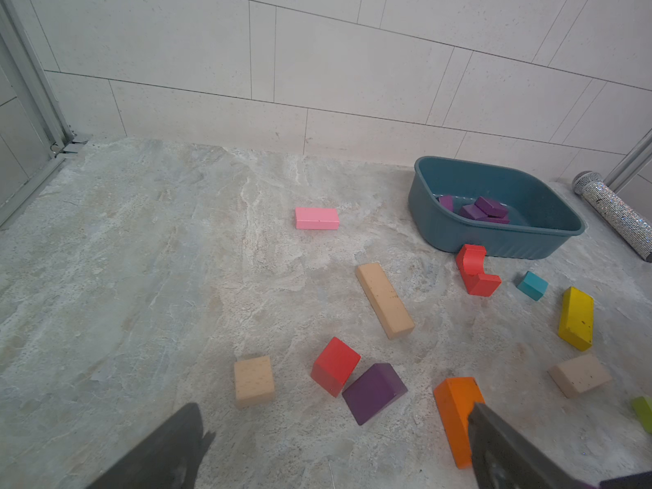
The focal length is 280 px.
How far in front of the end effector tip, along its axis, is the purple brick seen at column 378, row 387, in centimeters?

~9.3 centimeters

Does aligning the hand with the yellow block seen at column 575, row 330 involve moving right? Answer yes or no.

Yes

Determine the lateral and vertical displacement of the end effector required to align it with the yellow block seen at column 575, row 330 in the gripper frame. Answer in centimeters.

28.0 centimeters right; 13.9 centimeters down

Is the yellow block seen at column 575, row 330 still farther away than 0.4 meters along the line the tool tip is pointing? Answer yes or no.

No

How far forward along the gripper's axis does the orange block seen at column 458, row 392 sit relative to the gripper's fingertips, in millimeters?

~98 millimeters

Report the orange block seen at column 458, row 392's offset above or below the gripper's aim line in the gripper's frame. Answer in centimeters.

12.3 centimeters down

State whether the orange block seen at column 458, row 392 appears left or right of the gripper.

Right

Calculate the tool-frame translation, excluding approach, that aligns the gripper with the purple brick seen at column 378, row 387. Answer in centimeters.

3.2 centimeters right; 11.1 centimeters down

